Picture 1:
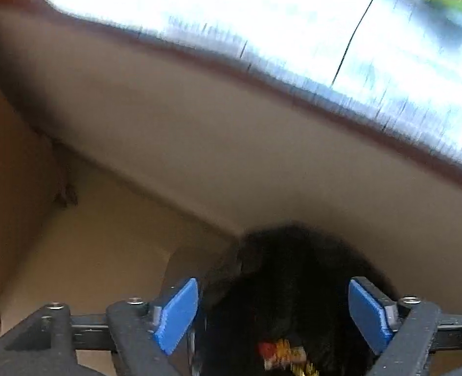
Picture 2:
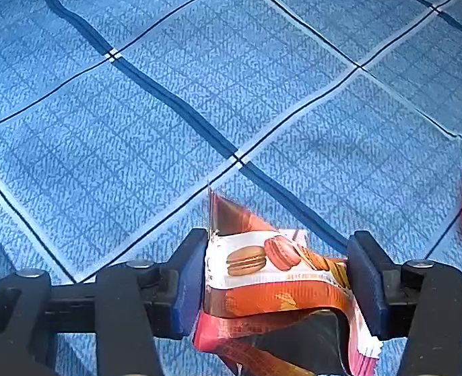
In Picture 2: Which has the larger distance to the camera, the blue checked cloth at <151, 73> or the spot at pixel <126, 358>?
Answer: The blue checked cloth at <151, 73>
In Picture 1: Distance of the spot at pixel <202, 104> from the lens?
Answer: 42.1 centimeters
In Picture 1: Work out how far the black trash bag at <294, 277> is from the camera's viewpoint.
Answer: 53.7 centimeters
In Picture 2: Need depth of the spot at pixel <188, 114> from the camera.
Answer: 27.4 centimeters
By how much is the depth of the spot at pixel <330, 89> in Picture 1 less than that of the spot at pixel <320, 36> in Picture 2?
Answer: 6.9 centimeters
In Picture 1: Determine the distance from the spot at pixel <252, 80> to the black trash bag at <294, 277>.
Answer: 34.1 centimeters
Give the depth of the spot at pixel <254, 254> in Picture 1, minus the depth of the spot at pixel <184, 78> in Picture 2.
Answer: 18.7 centimeters
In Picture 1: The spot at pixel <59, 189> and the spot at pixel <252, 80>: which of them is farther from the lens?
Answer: The spot at pixel <59, 189>
